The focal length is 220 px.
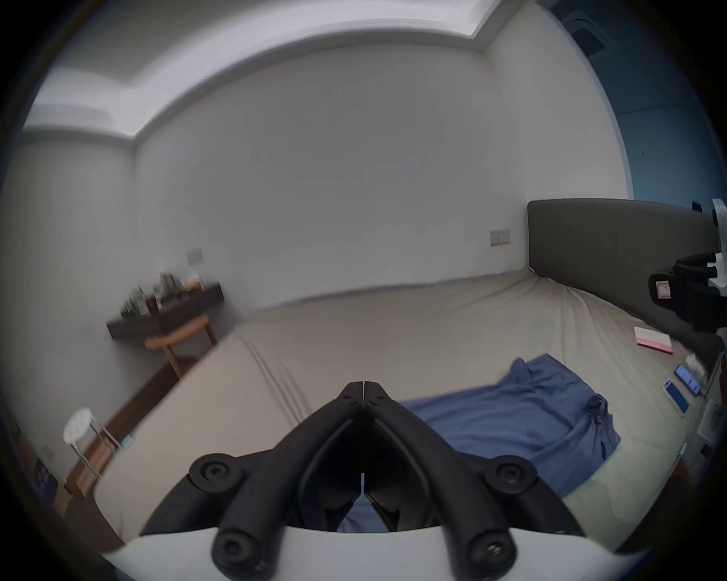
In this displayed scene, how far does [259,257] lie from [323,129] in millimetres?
927

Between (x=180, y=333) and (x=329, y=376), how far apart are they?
88.1 cm

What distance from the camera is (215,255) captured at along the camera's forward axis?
1.30 m

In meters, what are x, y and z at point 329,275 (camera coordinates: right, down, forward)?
(-0.218, -0.099, 1.352)

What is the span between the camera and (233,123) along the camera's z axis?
1.02 m

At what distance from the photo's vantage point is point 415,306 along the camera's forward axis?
3.412ft

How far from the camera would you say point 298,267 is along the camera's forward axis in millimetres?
1333

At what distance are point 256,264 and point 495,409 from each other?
1.46 meters

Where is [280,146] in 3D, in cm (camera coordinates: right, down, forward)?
(-53.1, -91.6, 109.8)

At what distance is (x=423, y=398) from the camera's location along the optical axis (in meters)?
0.48

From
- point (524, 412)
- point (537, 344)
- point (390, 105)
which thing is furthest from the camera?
point (390, 105)

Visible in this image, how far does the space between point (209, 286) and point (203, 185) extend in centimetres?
74.2

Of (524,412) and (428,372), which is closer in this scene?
(524,412)

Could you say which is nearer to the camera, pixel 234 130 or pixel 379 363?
pixel 379 363

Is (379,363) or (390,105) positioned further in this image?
(390,105)

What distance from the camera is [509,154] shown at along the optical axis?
1089 mm

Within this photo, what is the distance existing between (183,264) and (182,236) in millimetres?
229

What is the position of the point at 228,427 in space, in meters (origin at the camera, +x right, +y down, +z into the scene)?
(-0.366, 0.369, 0.429)

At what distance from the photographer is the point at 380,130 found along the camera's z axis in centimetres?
108.1

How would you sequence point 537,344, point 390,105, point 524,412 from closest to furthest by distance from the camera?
1. point 524,412
2. point 537,344
3. point 390,105

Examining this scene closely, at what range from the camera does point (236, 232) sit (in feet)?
4.12

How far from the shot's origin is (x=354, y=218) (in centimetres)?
124.7

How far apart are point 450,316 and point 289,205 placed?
110.7 centimetres
